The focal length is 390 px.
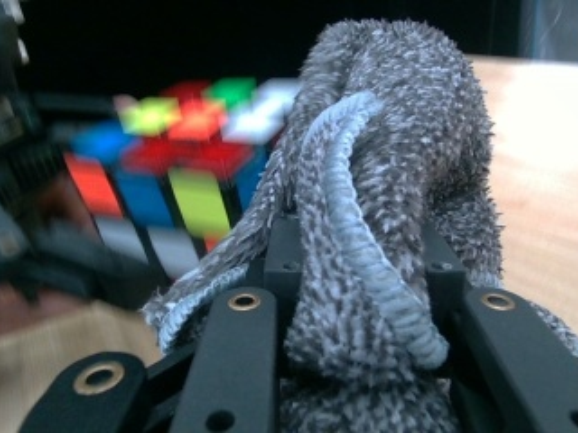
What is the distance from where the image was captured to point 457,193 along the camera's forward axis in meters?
0.106

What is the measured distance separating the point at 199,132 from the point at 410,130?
0.190ft

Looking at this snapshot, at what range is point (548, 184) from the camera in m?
0.267

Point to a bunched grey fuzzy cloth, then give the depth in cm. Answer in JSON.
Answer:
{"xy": [383, 163], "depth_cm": 8.0}

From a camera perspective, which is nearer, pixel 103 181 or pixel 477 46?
pixel 103 181

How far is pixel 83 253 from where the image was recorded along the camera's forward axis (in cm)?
11.9

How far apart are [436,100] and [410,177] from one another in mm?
26

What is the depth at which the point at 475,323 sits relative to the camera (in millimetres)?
64

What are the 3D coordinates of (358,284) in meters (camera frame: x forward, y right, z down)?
(0.068, 0.012, 0.012)

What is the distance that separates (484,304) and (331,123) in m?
0.050

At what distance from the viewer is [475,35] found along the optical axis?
1170 mm

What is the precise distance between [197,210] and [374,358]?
0.193 ft

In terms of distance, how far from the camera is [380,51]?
0.112 metres

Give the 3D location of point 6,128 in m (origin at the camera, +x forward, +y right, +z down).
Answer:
(0.162, -0.111, -0.035)

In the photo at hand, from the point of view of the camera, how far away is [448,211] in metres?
0.106

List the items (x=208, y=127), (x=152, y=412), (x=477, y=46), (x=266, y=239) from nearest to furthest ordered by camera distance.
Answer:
(x=152, y=412) → (x=266, y=239) → (x=208, y=127) → (x=477, y=46)

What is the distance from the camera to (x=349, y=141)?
83 millimetres

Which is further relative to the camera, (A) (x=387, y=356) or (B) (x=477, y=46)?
(B) (x=477, y=46)
